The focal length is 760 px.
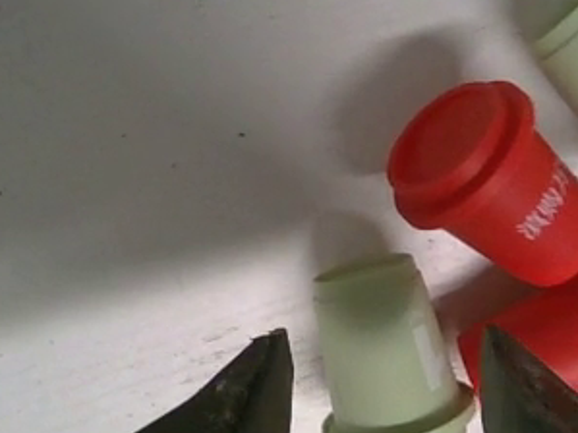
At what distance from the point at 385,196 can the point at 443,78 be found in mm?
31

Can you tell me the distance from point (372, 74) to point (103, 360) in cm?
9.5

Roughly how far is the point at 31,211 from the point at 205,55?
5.4 cm

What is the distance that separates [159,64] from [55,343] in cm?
7.2

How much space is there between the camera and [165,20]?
0.552ft

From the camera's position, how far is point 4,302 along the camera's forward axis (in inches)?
7.23

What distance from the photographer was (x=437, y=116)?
0.164 m

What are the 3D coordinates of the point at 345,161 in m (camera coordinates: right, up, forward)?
(0.013, 0.013, 0.179)

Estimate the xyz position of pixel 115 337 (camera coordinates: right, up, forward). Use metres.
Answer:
(-0.042, -0.030, 0.187)

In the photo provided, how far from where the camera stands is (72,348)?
188mm

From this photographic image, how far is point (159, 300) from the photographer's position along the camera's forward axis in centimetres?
18.6

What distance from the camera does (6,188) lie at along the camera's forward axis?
0.578 feet

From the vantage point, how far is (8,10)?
166 millimetres

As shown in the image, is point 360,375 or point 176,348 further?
point 176,348

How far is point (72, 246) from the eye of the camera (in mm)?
181

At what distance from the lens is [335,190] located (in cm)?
18.0

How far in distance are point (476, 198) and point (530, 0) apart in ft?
0.177

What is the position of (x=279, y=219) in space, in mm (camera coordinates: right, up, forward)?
(-2, -1, 181)

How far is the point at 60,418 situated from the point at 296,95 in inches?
3.94

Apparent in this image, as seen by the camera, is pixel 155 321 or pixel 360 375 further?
pixel 155 321
